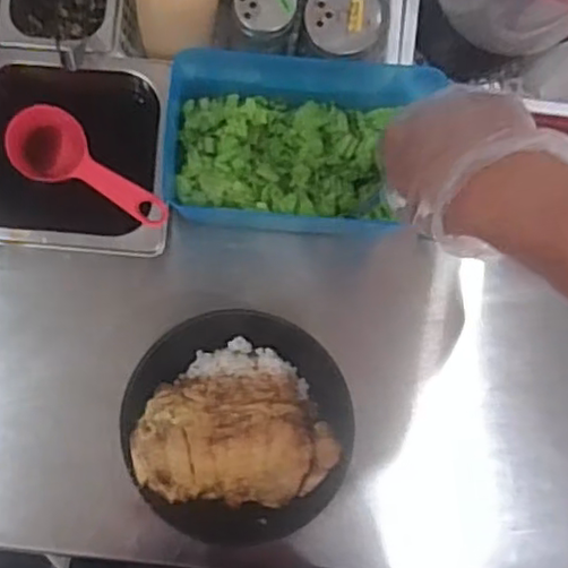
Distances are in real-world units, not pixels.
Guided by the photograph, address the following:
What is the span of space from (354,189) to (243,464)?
0.255 metres

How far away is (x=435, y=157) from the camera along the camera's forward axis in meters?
0.454

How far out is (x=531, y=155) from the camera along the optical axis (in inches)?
16.56

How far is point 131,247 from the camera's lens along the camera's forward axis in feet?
1.939

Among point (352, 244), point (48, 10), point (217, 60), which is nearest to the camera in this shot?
point (217, 60)

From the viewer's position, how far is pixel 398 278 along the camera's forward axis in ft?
3.112

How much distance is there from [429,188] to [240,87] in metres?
0.226

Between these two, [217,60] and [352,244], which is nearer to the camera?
[217,60]

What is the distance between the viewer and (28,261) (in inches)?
24.96

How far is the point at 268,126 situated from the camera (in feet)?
2.130

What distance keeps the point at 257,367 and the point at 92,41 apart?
0.298m

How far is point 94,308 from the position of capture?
25.45 inches

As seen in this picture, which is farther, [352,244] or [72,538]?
[352,244]

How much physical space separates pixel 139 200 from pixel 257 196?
0.103 m

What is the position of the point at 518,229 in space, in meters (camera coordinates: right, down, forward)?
(0.121, -0.028, 0.406)

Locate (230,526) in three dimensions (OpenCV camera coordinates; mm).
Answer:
(-47, 204, 599)

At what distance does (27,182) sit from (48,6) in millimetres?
164

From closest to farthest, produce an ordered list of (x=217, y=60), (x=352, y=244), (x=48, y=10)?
(x=217, y=60)
(x=48, y=10)
(x=352, y=244)

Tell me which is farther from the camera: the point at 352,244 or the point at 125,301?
the point at 352,244

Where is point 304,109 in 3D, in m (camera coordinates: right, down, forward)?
(0.014, -0.150, 0.642)

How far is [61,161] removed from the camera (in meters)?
0.624

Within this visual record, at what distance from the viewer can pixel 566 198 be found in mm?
403

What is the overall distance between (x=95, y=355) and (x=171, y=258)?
114 millimetres
